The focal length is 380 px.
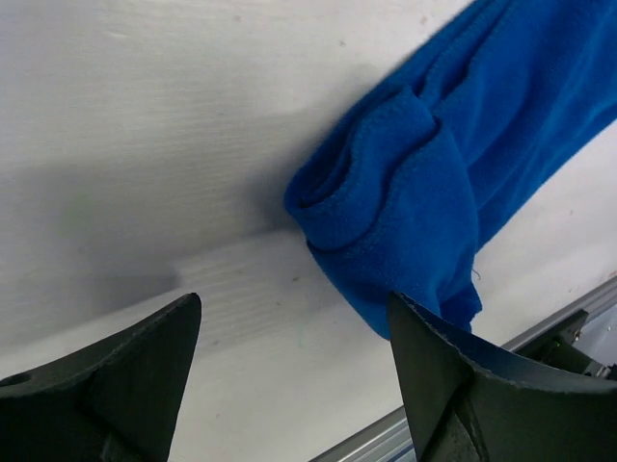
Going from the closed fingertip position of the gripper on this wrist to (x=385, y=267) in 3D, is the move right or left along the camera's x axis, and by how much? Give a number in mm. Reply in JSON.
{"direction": "right", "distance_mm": 39}

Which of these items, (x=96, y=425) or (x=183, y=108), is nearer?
(x=96, y=425)

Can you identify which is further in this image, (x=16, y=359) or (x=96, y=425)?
(x=16, y=359)

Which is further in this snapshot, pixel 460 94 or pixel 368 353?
pixel 368 353

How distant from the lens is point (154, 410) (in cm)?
10.1

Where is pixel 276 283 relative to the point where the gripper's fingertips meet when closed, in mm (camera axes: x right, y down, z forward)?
(-11, 0, 40)

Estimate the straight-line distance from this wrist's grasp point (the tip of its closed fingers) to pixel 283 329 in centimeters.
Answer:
6.6

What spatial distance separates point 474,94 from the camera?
178mm

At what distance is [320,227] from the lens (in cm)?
15.3

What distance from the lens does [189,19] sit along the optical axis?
4.58 inches

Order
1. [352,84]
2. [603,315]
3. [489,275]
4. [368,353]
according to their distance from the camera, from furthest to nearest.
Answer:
1. [603,315]
2. [489,275]
3. [368,353]
4. [352,84]

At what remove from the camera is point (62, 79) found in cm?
10.6

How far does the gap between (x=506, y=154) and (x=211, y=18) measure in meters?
0.169

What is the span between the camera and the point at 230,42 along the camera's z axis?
0.126 m

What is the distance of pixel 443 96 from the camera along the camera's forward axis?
174 millimetres

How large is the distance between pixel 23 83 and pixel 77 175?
1.13 inches

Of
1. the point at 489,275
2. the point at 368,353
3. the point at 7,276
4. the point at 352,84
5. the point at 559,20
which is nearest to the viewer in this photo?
the point at 7,276

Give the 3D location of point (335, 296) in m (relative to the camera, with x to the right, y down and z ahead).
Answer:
(0.012, 0.036, 0.218)

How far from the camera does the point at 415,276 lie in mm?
177

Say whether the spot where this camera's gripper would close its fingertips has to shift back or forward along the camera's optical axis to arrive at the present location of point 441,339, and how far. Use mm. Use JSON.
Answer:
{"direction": "back", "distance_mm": 55}

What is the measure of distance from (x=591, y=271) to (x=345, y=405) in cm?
39.9

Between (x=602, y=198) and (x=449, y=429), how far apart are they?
0.408m

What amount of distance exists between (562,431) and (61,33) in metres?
0.142

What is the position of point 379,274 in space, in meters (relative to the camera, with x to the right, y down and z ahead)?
(0.029, 0.018, 0.168)

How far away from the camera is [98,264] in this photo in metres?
0.136

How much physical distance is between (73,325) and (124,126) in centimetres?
7.9

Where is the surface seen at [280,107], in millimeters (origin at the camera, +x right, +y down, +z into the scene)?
(-14, -50, 146)
